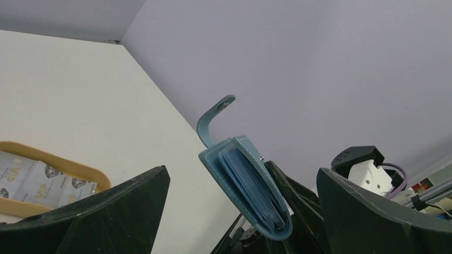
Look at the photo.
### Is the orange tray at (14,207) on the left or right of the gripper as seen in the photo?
Left.

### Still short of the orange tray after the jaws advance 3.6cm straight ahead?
Yes.

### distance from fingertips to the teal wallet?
Around 2.0cm.

